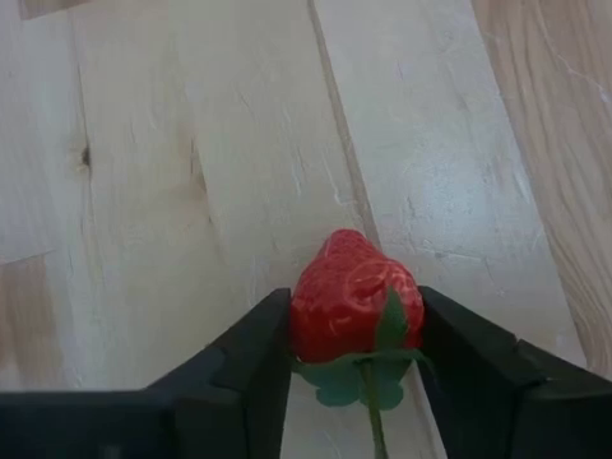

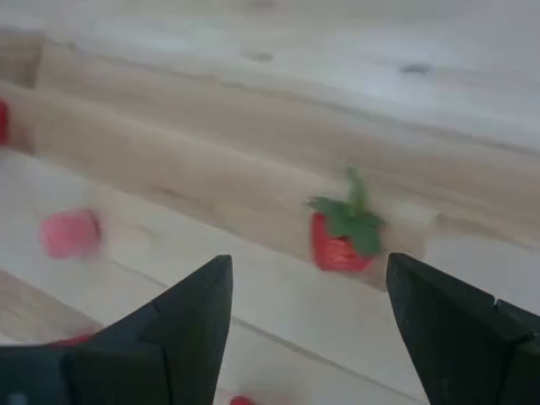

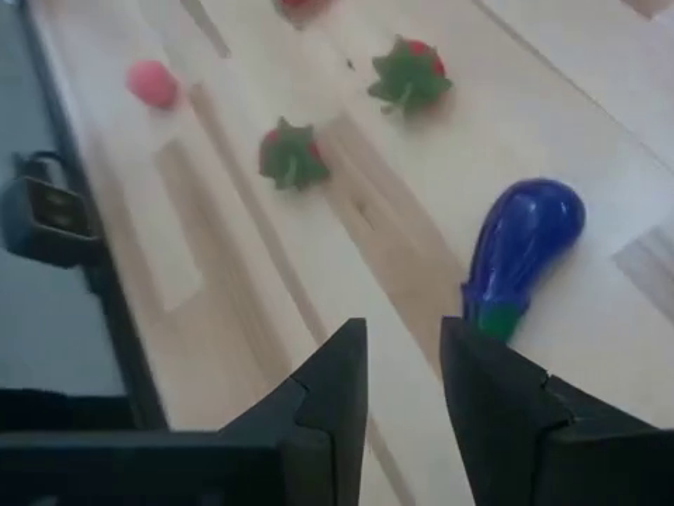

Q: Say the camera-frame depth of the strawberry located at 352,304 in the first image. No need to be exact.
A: 8 cm.
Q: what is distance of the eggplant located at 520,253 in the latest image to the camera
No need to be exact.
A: 18 cm.
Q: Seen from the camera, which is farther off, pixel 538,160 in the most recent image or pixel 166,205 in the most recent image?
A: Pixel 166,205 in the most recent image.
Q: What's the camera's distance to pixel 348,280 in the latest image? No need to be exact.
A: 23 cm.
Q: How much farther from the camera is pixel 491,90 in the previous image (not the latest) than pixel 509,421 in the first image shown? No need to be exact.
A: 9 cm.
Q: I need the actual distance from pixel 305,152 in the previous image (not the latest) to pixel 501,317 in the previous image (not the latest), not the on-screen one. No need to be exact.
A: 13 cm.
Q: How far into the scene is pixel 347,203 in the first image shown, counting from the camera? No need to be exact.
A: 12 cm.
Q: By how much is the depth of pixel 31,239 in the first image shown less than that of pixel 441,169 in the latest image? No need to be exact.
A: 11 cm.
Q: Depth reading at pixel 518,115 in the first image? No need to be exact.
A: 11 cm.
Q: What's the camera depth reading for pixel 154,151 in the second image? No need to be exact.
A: 22 cm.
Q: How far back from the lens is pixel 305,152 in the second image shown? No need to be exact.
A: 18 cm.
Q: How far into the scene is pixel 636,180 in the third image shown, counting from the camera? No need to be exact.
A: 19 cm.
